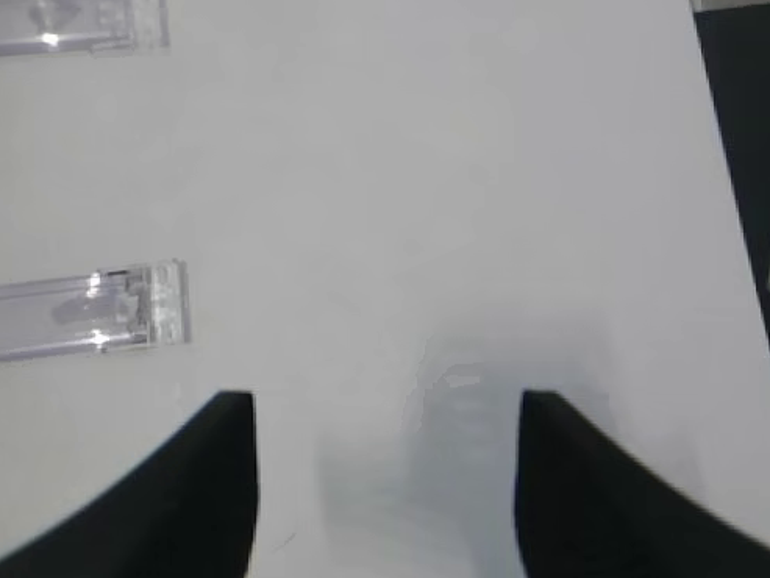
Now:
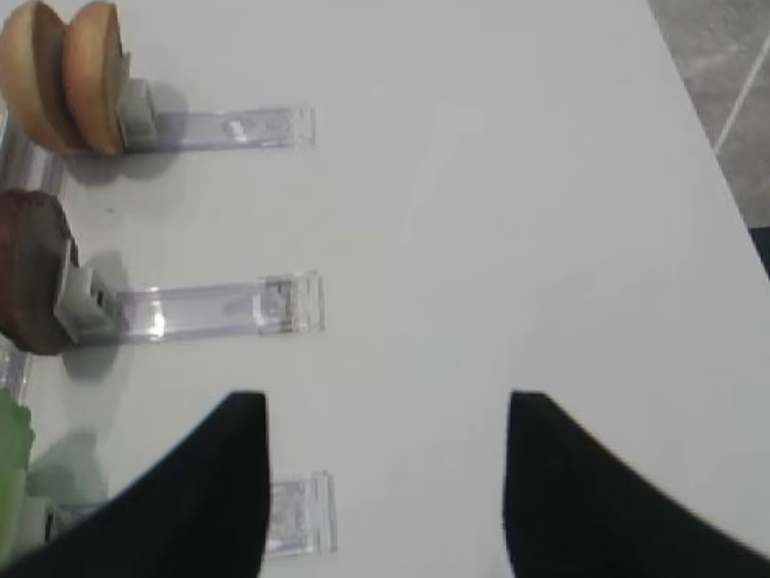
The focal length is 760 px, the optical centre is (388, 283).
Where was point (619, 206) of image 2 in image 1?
[572, 148]
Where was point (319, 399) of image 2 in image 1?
hidden
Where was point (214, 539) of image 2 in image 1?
on the gripper
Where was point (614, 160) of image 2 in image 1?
[572, 74]
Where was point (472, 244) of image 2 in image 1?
[383, 209]
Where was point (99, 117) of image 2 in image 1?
out of view
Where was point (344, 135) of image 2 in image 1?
[208, 30]
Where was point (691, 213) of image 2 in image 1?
[661, 156]
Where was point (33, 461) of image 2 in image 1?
out of view
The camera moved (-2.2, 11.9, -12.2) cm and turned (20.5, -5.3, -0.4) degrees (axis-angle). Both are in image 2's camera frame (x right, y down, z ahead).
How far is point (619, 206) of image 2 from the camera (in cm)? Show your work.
In image 1: (572, 148)
Lens distortion: small
Without the rotation = (572, 148) rotated by (-20.5, 5.3, 0.4) degrees = (649, 425)
Disparity in y = 425 - 206 = 219 px
Pixels from centre = 425 - 283 = 142 px
Depth = (focal length · move down - pixels from centre · move ahead) / disparity = (760 · 11.9 - 142 · (-12.2)) / 219 = (9044 - (-1732.4)) / 219 = 10776.4 / 219 = 49.2 cm
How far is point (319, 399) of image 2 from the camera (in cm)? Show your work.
In image 1: hidden, so can't triangulate
Depth ≈ 41.7 cm
